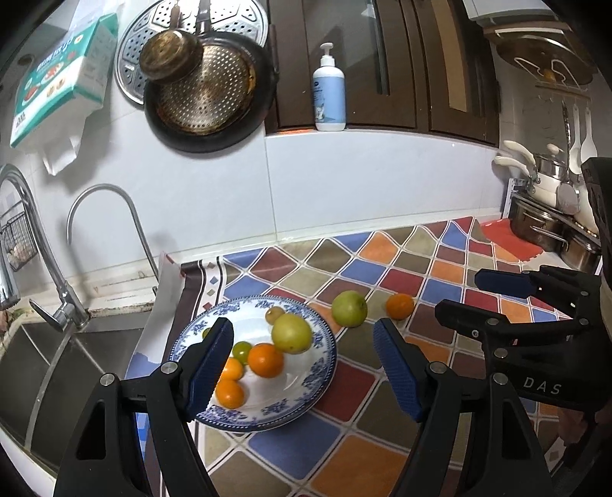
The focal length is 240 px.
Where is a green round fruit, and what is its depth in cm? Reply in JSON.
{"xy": [349, 307], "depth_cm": 29.2}
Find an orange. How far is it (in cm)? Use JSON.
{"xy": [264, 361], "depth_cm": 23.4}
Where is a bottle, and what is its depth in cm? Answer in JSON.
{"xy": [328, 78], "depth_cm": 33.3}
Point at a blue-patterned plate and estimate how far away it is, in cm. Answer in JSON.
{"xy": [275, 401], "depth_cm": 21.5}
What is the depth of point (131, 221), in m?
0.376
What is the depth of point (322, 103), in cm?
36.6
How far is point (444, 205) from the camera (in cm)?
51.4
